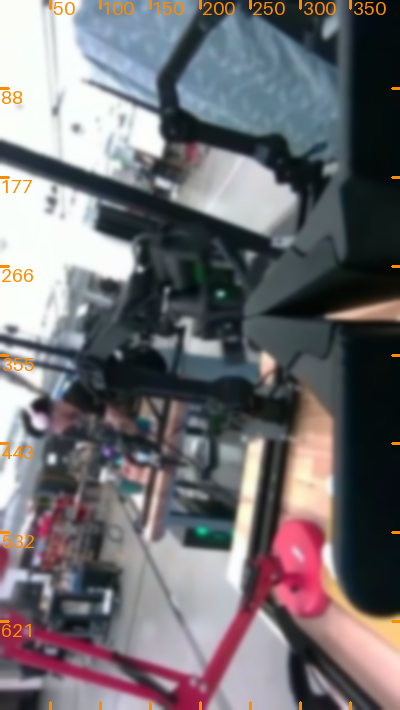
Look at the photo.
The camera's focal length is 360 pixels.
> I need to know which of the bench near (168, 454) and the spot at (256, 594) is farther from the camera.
the bench near (168, 454)
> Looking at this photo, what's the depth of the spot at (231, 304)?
1.6 ft
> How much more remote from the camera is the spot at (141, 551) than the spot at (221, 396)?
12.6 ft
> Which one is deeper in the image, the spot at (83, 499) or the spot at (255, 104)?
the spot at (83, 499)
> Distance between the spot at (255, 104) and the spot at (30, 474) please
16.2 ft
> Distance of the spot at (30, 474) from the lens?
15.9 ft
